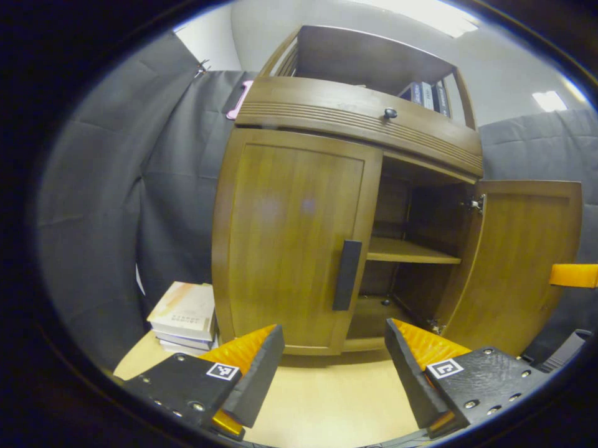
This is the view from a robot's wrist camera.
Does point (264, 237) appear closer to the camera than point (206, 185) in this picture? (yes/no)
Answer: Yes.
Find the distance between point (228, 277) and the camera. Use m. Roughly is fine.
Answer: Roughly 0.37 m.
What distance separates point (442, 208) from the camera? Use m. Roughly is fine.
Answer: Roughly 0.49 m from the viewpoint.
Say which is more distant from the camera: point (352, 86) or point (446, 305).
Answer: It's point (446, 305).
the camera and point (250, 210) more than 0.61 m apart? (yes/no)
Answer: No.
